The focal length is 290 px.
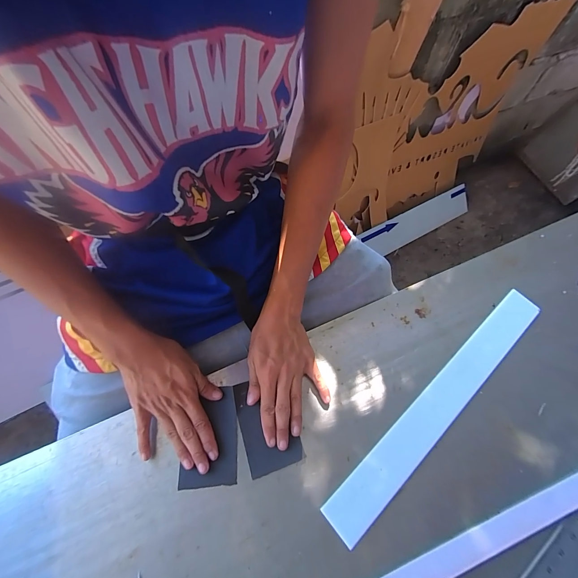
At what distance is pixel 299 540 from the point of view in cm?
33.1

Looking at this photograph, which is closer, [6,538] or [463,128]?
[6,538]

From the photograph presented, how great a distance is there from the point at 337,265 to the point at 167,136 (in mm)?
274

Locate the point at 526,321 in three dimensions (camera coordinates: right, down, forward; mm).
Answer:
(382, 53, 472)

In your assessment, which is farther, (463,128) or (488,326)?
(463,128)

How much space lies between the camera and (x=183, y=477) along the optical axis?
1.164 ft

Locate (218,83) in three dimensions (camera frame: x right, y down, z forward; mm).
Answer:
(-56, -163, 232)

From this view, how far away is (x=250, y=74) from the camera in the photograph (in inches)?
9.09

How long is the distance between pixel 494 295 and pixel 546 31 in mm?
1449

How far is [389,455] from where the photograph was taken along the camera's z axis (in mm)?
375

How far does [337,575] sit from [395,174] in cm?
137.6

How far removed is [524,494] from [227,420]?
0.379 meters

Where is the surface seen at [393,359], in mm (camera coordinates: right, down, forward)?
(155, 104, 435)

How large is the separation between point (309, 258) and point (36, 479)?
1.387ft

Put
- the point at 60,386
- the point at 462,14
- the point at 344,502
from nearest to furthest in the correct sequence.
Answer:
the point at 344,502 → the point at 60,386 → the point at 462,14

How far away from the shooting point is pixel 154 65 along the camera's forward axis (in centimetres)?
19.8

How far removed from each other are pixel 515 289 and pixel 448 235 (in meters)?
1.255

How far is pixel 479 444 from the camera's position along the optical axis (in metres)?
0.399

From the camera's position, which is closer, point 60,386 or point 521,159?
point 60,386

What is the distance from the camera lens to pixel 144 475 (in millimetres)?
352

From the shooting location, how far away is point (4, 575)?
31.0 centimetres

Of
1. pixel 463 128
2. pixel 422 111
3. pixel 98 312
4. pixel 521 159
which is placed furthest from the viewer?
pixel 521 159

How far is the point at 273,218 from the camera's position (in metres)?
0.397
